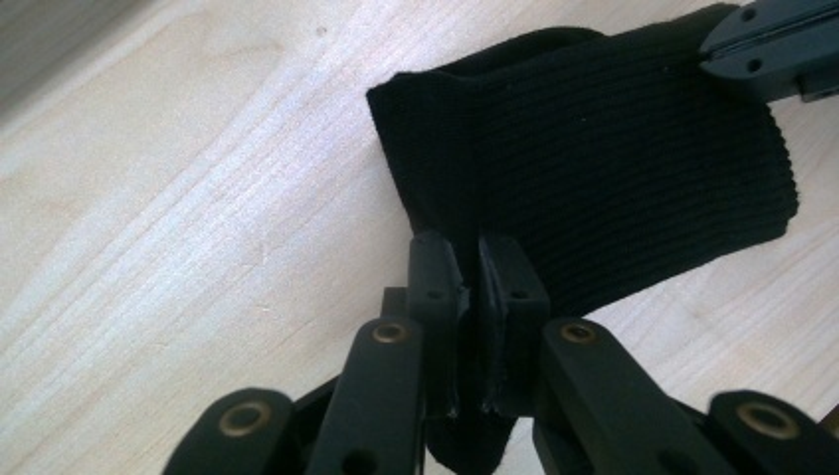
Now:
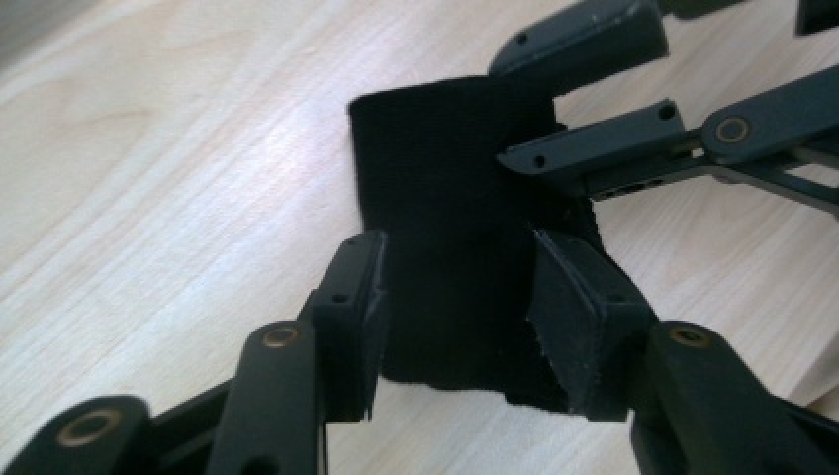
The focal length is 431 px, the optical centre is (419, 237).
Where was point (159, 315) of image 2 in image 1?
[291, 242]
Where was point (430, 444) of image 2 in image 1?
hidden
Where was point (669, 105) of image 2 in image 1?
moved
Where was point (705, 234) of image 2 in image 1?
[822, 186]
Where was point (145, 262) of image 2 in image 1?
[278, 191]
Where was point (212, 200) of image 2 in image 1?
[339, 135]
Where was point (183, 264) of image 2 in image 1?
[312, 195]
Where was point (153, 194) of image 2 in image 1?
[285, 127]
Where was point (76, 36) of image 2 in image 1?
out of view
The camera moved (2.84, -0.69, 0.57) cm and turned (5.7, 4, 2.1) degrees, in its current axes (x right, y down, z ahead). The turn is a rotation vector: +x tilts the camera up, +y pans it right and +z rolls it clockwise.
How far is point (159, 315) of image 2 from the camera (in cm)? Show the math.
In image 1: (291, 242)
Lens distortion: small
Without the rotation = (291, 242) rotated by (-5.7, -4, -2.1) degrees = (258, 291)
Disparity in x = 258 - 159 = 99 px
Pixels from centre = 258 - 419 = -161 px
Depth = (focal length * move right - pixels from centre * move ahead) / disparity = (431 * 2.84 - (-161) * 0.57) / 99 = (1224.04 - (-91.77)) / 99 = 1315.81 / 99 = 13.3 cm
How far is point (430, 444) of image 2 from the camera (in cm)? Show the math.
In image 1: hidden, so can't triangulate
Depth: about 14.7 cm
